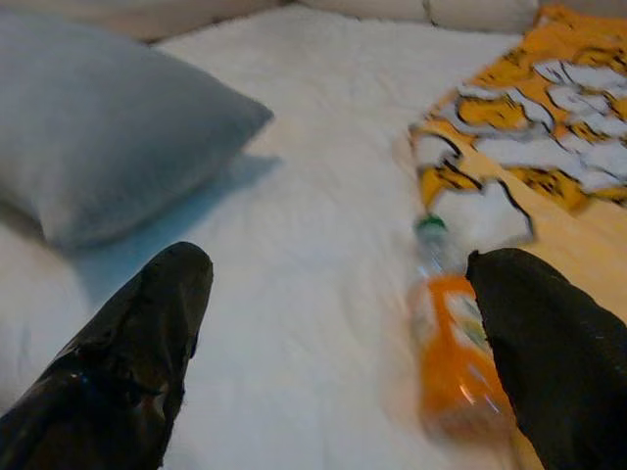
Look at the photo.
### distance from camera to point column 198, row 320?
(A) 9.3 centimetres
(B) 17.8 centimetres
(A)

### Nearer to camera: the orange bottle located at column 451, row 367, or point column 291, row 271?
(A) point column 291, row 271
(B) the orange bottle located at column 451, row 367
(B)

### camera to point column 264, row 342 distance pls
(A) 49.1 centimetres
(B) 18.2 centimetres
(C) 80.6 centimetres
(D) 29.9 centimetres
(D)

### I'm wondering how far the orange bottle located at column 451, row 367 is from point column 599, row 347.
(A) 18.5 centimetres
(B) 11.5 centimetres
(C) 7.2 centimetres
(A)

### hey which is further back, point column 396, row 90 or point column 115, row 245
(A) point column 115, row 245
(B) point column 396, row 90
(B)

